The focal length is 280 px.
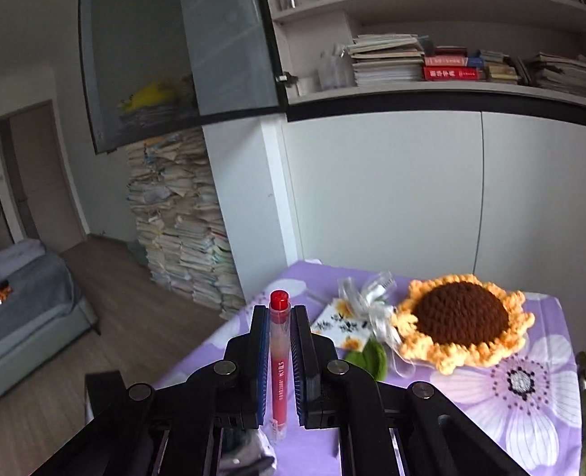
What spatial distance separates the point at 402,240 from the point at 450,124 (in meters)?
0.323

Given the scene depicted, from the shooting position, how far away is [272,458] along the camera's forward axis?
7.53 inches

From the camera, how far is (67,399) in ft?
2.543

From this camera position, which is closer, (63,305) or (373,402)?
(373,402)

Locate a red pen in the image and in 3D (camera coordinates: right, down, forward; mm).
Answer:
[278, 366], at (-5, 53, 106)

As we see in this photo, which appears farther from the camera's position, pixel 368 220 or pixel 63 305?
pixel 63 305

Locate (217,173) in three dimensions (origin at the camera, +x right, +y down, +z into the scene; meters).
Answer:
(-0.239, -0.207, 0.847)

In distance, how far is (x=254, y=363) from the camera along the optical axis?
0.081m

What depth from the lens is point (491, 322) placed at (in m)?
0.269

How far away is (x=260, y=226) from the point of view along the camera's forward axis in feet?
2.782

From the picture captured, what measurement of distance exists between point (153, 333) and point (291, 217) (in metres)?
0.963

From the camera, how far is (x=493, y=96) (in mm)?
445

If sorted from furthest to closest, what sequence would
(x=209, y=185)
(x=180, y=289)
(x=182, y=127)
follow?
(x=180, y=289)
(x=209, y=185)
(x=182, y=127)

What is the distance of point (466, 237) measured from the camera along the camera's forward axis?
59.9 cm

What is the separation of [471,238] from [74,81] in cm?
359.3

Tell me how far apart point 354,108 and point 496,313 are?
1.832 feet

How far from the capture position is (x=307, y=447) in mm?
243

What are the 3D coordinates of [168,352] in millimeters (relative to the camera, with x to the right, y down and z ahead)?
(-557, 518, 1093)
